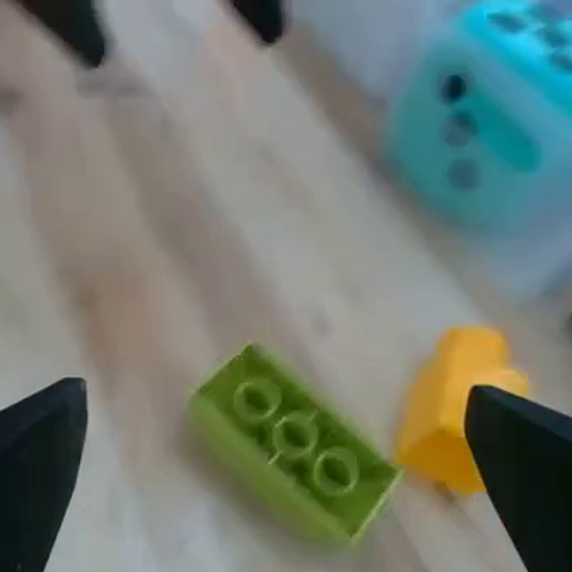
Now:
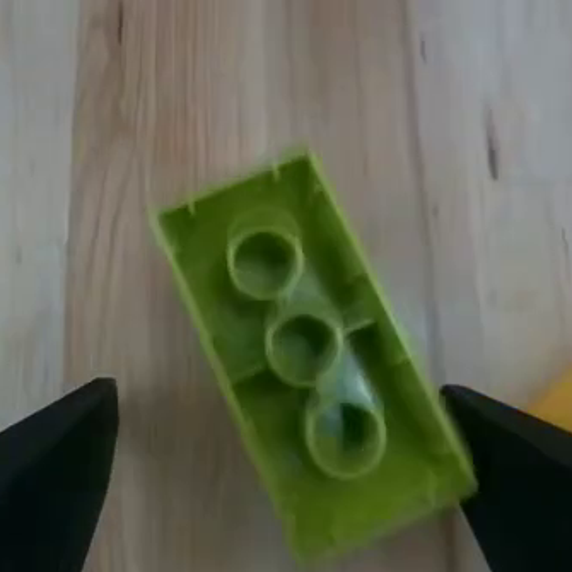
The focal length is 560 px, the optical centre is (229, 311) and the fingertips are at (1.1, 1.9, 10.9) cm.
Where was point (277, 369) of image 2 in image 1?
[282, 453]
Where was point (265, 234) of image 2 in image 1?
[248, 389]
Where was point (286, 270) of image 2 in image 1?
[264, 404]
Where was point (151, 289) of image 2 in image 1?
[174, 452]
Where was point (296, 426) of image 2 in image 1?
[303, 479]
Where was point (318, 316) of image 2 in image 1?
[292, 420]
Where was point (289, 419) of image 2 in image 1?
[299, 477]
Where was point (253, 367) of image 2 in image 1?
[273, 457]
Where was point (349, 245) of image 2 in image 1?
[290, 380]
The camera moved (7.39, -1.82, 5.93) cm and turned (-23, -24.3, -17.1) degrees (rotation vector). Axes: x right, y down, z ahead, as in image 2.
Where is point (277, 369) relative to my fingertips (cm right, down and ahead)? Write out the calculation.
Same point in image 1: (282, 453)
Lens distortion: small
With the camera's turn undone = (282, 453) rotated by (23, 24.3, 17.1) degrees = (526, 277)
Disparity in x = 526 - 277 = 249 px
Pixels from centre = 526 - 229 = 297 px
Depth = (focal length * move right - pixels from centre * move ahead) / disparity = (560 * 7.39 - 297 * 5.93) / 249 = (4138.4 - 1761.21) / 249 = 2377.19 / 249 = 9.5 cm
Right of the camera = (x - centre x) * depth / focal length = (277 - 229) * 9.5 / 560 = 0.8 cm
Down from the camera = (y - centre y) * depth / focal length = (369 - 311) * 9.5 / 560 = 1.0 cm
Offset = (right, down, depth) - fingertips = (0.8, 1.0, 9.5) - (1.1, 1.9, 10.9) = (-0.3, -0.9, -1.4) cm
Between the fingers? maybe
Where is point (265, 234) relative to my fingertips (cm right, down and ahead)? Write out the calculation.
Same point in image 1: (248, 389)
Lens distortion: small
With the camera's turn undone = (248, 389) rotated by (23, 24.3, 17.1) degrees = (517, 199)
Disparity in x = 517 - 265 = 252 px
Pixels from centre = 517 - 229 = 288 px
Depth = (focal length * move right - pixels from centre * move ahead) / disparity = (560 * 7.39 - 288 * 5.93) / 252 = (4138.4 - 1707.84) / 252 = 2430.56 / 252 = 9.6 cm
Right of the camera = (x - centre x) * depth / focal length = (265 - 229) * 9.6 / 560 = 0.6 cm
Down from the camera = (y - centre y) * depth / focal length = (234 - 311) * 9.6 / 560 = -1.3 cm
Offset = (right, down, depth) - fingertips = (0.6, -1.3, 9.6) - (1.1, 1.9, 10.9) = (-0.5, -3.2, -1.3) cm
Between the fingers? no
